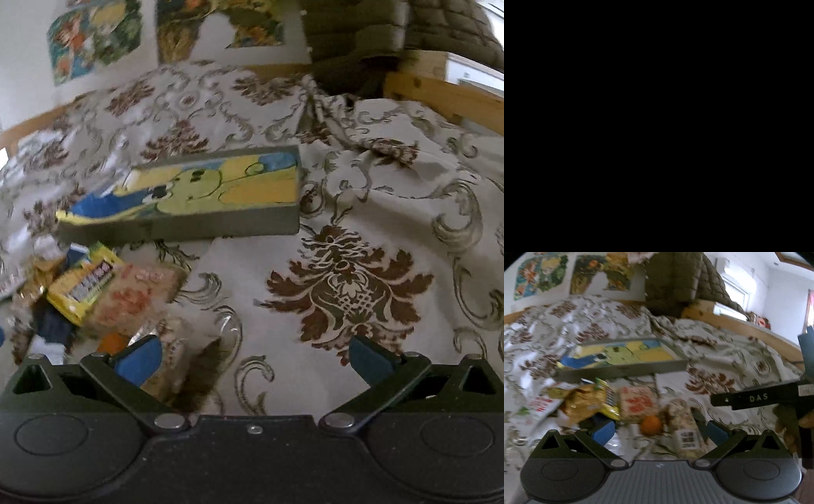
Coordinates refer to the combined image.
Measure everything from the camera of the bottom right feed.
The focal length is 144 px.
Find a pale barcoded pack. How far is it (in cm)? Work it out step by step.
Pixel: (686, 426)
Edges: (671, 435), (696, 424)
Apparent size = sqrt((696 - 671)^2 + (435 - 424)^2) = 27 px
True size: about 4.2 cm
Distance = focal length * true size / apparent size = 144 * 4.2 / 27 = 22.4 cm
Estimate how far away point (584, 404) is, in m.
0.197
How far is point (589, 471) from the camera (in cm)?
4.8
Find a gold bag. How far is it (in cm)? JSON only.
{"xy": [581, 405], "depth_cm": 19.6}
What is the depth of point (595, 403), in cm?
20.1
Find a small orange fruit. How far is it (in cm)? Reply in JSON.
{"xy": [651, 424], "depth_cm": 23.4}
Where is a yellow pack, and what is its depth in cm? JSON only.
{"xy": [608, 403], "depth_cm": 24.1}
